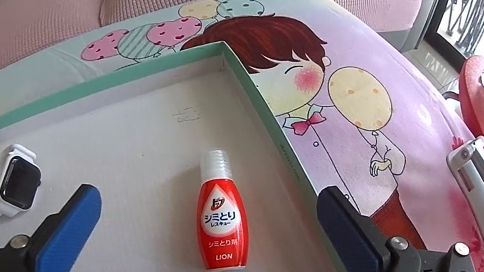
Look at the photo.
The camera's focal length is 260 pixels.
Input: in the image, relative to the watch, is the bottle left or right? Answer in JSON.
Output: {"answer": "right"}
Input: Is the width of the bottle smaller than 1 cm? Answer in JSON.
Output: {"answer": false}
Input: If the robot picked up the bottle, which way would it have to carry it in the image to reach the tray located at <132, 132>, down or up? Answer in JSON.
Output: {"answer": "up"}
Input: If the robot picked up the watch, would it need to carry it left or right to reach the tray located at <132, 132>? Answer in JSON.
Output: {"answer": "right"}
